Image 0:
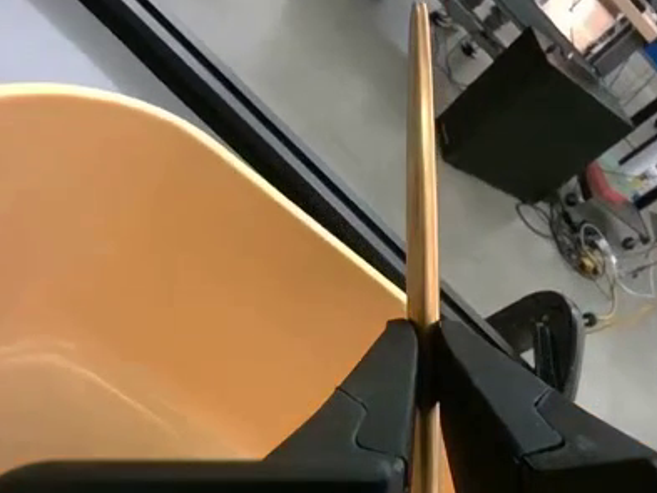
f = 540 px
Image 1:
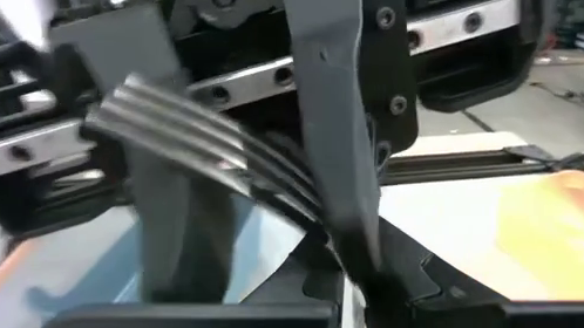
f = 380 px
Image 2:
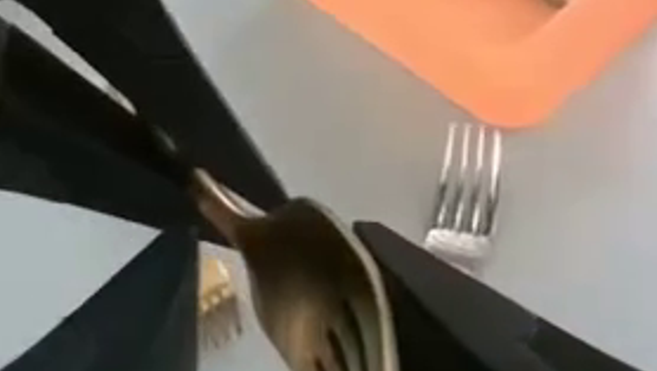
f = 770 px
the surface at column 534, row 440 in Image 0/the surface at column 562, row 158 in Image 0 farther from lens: surface at column 562, row 158 in Image 0
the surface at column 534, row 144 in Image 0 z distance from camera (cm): 219
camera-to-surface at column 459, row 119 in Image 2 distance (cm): 36
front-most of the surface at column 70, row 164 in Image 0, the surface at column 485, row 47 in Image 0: surface at column 70, row 164 in Image 0
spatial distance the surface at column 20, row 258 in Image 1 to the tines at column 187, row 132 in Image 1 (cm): 48
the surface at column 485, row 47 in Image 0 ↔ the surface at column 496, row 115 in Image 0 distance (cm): 84
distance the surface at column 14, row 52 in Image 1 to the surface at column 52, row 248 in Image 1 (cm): 43
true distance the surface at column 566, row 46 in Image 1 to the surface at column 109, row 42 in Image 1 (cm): 568
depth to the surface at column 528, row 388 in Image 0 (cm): 7
